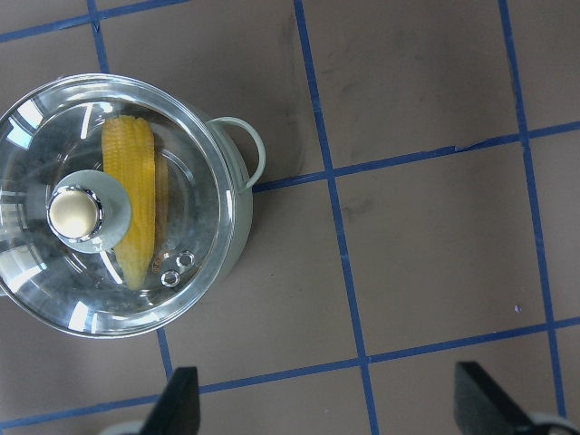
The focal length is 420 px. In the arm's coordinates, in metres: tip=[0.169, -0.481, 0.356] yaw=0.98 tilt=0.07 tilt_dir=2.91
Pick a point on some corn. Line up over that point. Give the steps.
Corn: at (128, 145)
Going straight down, the gripper lands at: (310, 256)
Error right in the image: about -0.179 m
Error up in the image: about 0.125 m
Image right, in the arm's axes = (cos(yaw), sin(yaw)) = (cos(0.98), sin(0.98)) = (0.557, 0.830)
Image up, in the arm's axes = (-sin(yaw), cos(yaw)) = (-0.830, 0.557)
Move = error right * image right + error up * image up = -0.179 * (0.557, 0.830) + 0.125 * (-0.830, 0.557) = (-0.203, -0.079) m
New position = tip + move = (0.169, -0.481) + (-0.203, -0.079) = (-0.034, -0.560) m
Length of the move = sqrt((-0.203)^2 + (-0.079)^2) = 0.218 m
Lined up before the move (within 0.02 m)? 0.218 >= 0.02, so no
